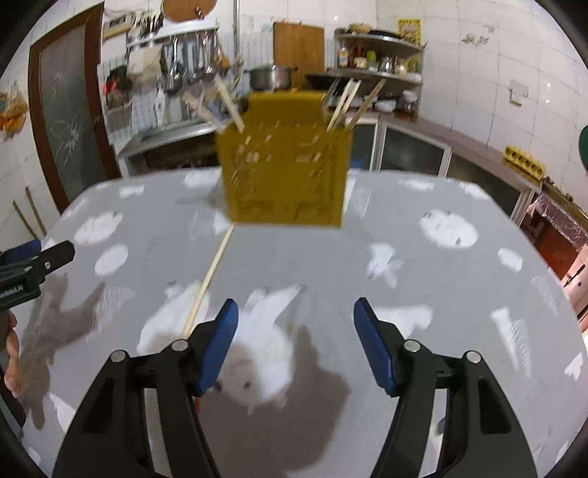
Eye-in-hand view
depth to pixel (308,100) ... 26.0 centimetres
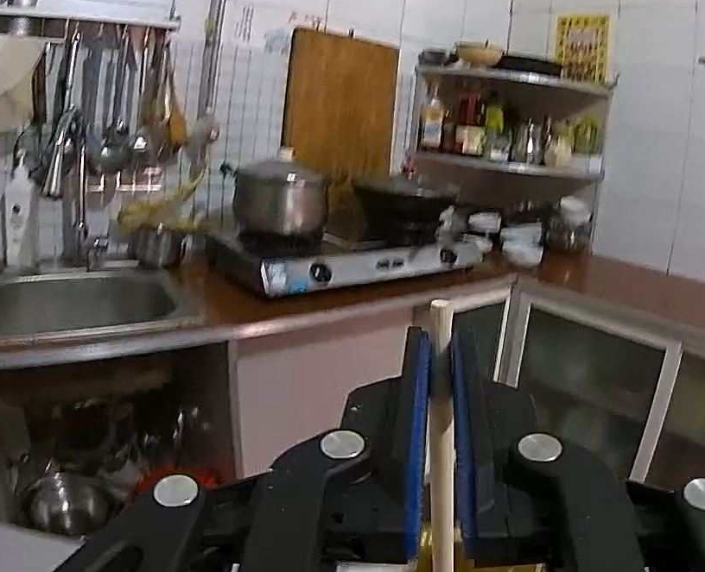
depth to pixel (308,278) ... 119.8 centimetres
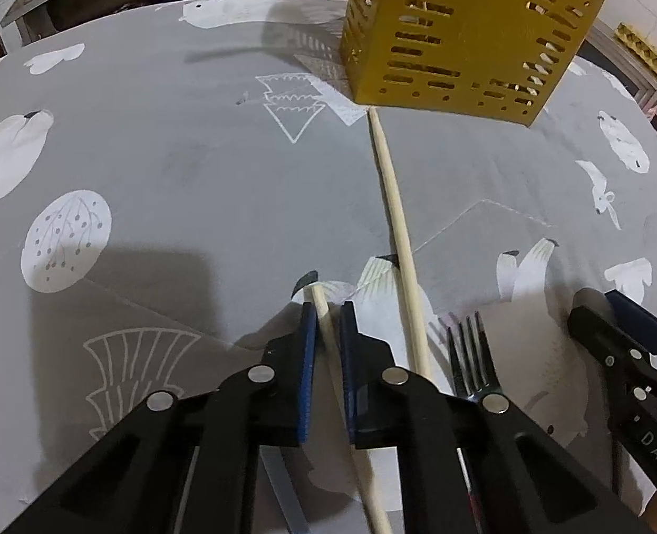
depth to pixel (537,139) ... 20.0 centimetres
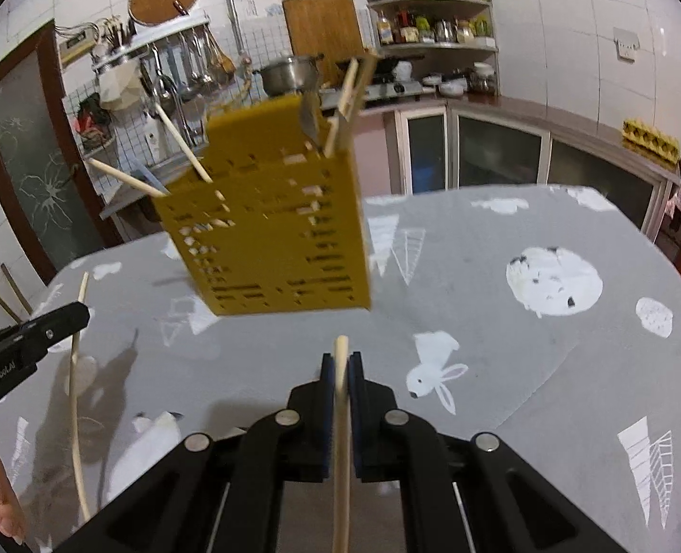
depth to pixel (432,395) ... 17.1 centimetres
